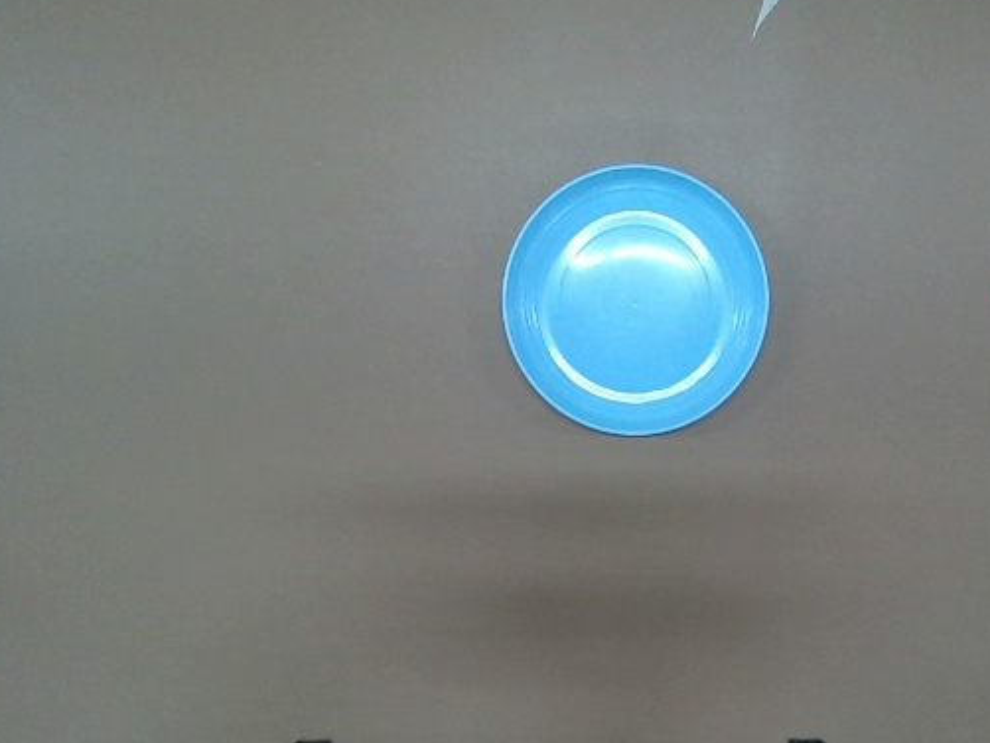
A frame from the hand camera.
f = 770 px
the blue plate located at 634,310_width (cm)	20
